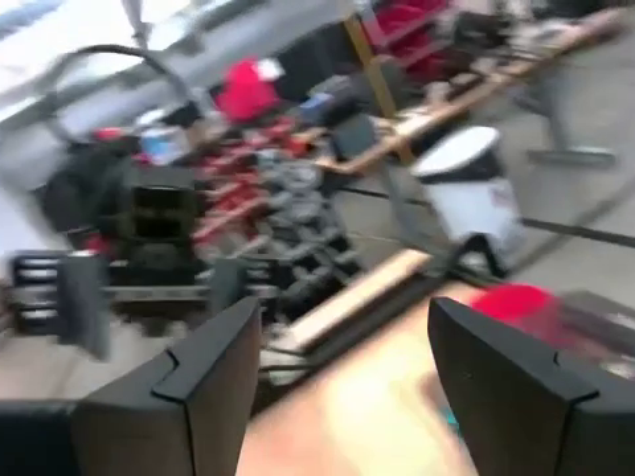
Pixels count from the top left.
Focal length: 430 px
pixel (x=146, y=284)/pixel (x=498, y=175) closer to camera - pixel (x=146, y=284)
pixel (x=613, y=90) observed depth - 350.9 centimetres
true distance pixel (x=66, y=294) to pixel (x=146, y=284) - 5.1 centimetres
pixel (x=498, y=372) range from camera - 7.6 centimetres
pixel (x=221, y=212) depth (from camera) - 221.7 centimetres
nearer item, pixel (x=66, y=294) vs pixel (x=561, y=377) - pixel (x=561, y=377)
